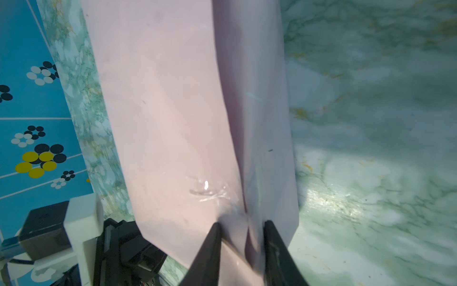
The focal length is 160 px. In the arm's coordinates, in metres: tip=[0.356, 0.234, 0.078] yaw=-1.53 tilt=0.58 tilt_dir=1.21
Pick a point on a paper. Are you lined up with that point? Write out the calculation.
Paper: pixel (173, 111)
Where the gripper would land: (240, 230)
Error right in the image ~ -0.027 m
Error up in the image ~ 0.065 m
Image right, in the arm's axes = (cos(yaw), sin(yaw)) = (cos(-1.53), sin(-1.53)) = (0.041, -0.999)
Image up, in the arm's axes = (-sin(yaw), cos(yaw)) = (0.999, 0.041)
Move = error right * image right + error up * image up = -0.027 * (0.041, -0.999) + 0.065 * (0.999, 0.041) = (0.064, 0.030) m
Target = tip + move = (0.356, 0.234) + (0.064, 0.030) = (0.420, 0.264) m
Length of the move = sqrt(0.064**2 + 0.030**2) = 0.071 m
Lined up (within 0.02 m)? 0.071 >= 0.02, so no
